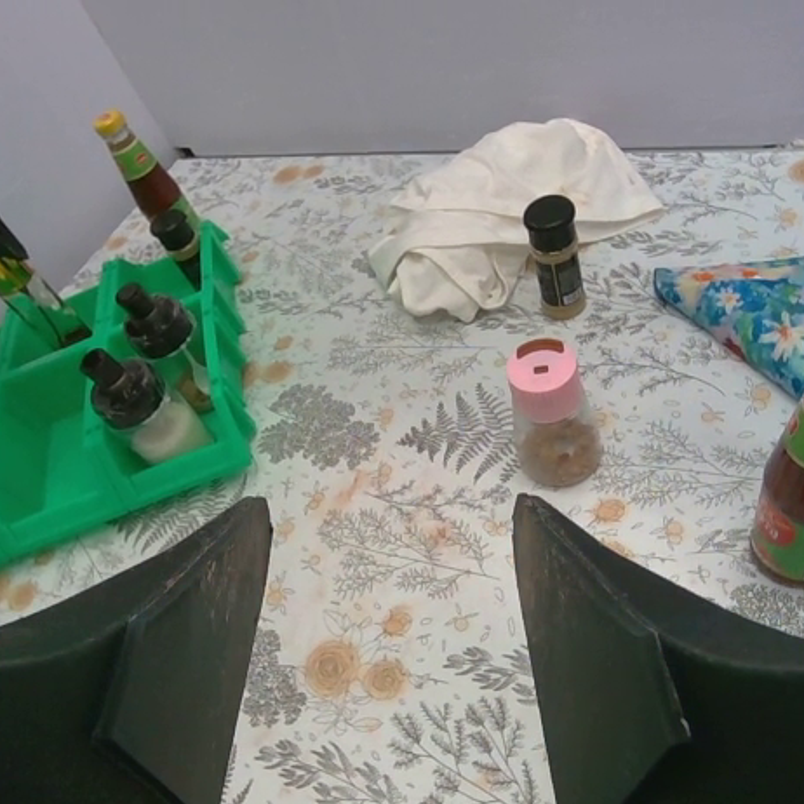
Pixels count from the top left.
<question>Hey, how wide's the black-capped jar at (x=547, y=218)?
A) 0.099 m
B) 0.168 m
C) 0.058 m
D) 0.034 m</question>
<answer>D</answer>
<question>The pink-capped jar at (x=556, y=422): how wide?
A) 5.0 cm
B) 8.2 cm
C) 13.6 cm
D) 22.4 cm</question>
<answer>A</answer>
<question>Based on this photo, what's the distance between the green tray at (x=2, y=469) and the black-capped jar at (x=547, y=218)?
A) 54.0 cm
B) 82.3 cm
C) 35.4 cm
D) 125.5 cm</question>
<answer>A</answer>
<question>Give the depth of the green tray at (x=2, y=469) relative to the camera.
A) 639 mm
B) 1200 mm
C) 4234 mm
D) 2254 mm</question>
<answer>A</answer>
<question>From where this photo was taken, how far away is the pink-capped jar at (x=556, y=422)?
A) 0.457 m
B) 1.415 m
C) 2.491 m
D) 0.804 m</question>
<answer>A</answer>
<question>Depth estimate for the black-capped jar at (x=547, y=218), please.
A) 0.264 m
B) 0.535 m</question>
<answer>B</answer>
